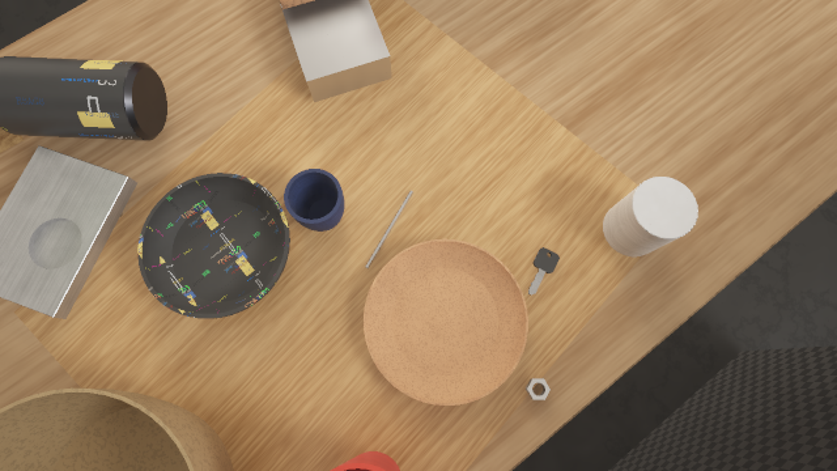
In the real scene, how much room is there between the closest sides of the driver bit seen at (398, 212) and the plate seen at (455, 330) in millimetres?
17 mm
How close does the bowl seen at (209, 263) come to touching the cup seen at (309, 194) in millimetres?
6 mm
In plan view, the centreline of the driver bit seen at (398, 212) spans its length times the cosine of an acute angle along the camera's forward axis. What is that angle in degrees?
27°
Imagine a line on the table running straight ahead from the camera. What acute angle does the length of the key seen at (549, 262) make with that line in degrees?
26°
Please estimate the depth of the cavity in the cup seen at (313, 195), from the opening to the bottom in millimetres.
47 mm
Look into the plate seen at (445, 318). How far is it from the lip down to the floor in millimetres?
13 mm
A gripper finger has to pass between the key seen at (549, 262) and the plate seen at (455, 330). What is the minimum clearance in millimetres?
14 mm
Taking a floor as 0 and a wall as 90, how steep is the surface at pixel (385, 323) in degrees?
24°
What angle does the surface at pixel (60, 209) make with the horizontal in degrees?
0°
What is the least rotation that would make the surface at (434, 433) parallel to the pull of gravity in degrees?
90°
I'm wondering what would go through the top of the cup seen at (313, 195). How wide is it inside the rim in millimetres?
39 mm
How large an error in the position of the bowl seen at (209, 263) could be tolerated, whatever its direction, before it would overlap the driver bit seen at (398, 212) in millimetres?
64 mm
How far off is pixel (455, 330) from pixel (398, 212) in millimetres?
113 mm
